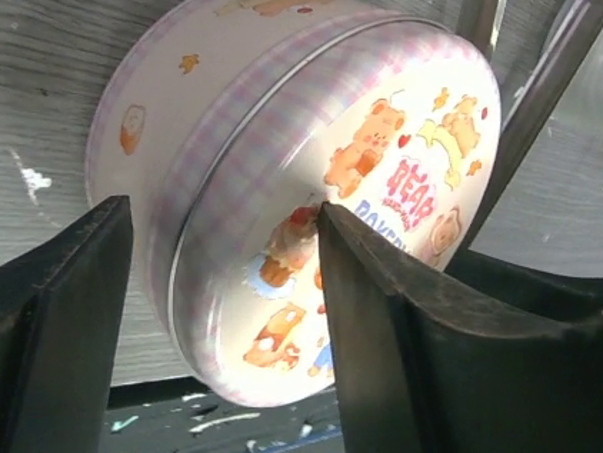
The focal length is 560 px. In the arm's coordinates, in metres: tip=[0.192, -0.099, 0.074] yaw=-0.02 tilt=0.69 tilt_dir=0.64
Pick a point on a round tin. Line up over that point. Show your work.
Round tin: pixel (279, 95)
Spot straight below the gripper: (222, 210)
Gap right in the picture ~ 0.013 m
Gap up in the picture ~ 0.032 m
Picture right, in the arm's axes = (cos(yaw), sin(yaw)) = (cos(-0.02), sin(-0.02)) = (1.000, -0.020)
Picture up, in the arm's axes = (-sin(yaw), cos(yaw)) = (0.020, 1.000)
Move = gap right * picture right + gap up * picture up = 0.013 * (1.000, -0.020) + 0.032 * (0.020, 1.000) = (0.014, 0.032) m
Target = tip + move = (0.192, -0.099) + (0.014, 0.032) = (0.206, -0.067) m
Distance to move = sqrt(0.014**2 + 0.032**2) = 0.035 m
Lined up already (within 0.02 m)? 0.035 >= 0.02, so no
